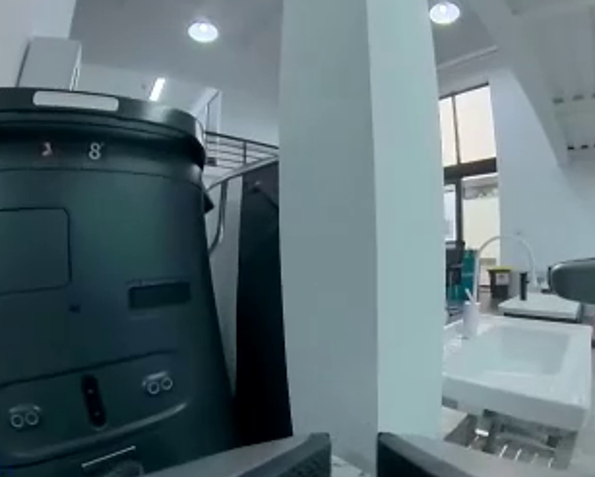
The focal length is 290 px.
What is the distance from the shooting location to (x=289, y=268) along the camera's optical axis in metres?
0.55

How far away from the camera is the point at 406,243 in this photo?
0.41 metres

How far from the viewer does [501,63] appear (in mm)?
4026

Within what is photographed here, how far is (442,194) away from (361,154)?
0.674 ft

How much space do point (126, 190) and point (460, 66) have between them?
236.00 inches

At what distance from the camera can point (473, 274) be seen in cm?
399.7

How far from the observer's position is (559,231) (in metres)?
3.48

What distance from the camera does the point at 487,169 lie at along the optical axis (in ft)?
14.49

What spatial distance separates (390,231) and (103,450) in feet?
1.93

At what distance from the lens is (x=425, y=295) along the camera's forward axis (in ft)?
1.46

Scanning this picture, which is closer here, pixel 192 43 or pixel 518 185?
pixel 518 185

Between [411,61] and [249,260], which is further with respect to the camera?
[249,260]

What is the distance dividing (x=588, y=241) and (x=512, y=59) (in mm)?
3324

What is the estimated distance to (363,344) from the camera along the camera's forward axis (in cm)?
38.5

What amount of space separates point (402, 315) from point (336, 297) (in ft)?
0.34

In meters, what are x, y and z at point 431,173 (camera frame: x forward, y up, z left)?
(0.474, 0.119, -0.227)

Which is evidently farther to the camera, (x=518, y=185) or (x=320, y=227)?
(x=518, y=185)

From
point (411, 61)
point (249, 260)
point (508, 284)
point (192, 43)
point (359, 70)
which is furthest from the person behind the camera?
point (192, 43)

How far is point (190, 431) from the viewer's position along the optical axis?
1.614 feet

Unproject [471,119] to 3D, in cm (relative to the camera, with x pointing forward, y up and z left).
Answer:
(458.0, 225.6, -300.8)

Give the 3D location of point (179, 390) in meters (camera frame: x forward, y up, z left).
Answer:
(0.499, -0.277, 0.233)

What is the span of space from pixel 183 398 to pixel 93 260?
0.29 meters

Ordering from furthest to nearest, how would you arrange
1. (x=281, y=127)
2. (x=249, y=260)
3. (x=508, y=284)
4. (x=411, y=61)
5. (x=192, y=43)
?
(x=192, y=43) > (x=508, y=284) > (x=249, y=260) > (x=281, y=127) > (x=411, y=61)
